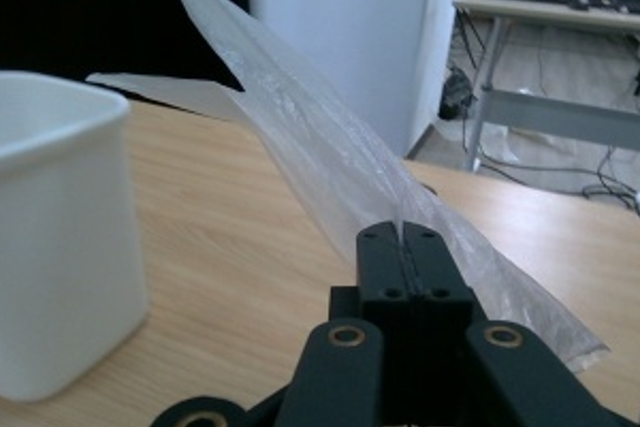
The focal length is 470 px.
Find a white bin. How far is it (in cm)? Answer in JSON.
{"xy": [24, 282], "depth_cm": 22.7}
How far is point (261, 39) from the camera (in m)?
0.163
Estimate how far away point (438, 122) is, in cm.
232.6
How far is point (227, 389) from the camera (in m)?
0.289
